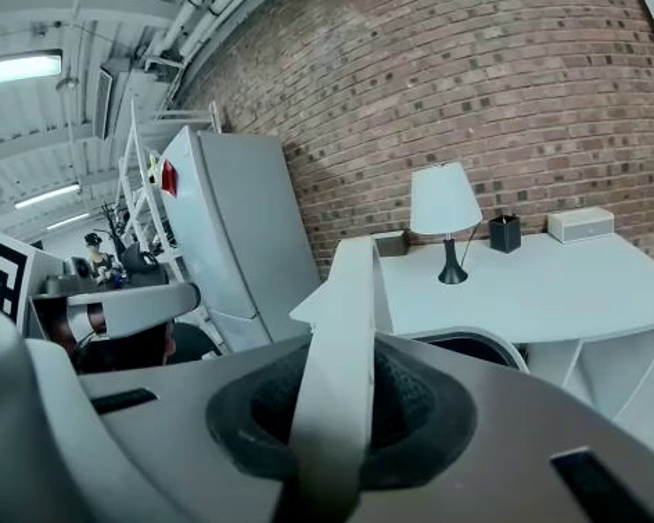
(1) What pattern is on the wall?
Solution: It has rows of reddish-brown bricks with scattered darker ones.
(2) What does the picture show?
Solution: A wide-angle view of an indoor space with a curved white desk holding a lamp, a tall pale fridge-like cabinet, and a brick wall behind them.
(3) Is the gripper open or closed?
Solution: It's not clear from this view whether the gripper is open or closed.
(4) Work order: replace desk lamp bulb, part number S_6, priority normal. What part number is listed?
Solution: The part number listed is S_6.
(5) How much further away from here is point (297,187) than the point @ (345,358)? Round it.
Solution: 1.15 metres
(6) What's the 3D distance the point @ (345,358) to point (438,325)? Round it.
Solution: 0.50 metres
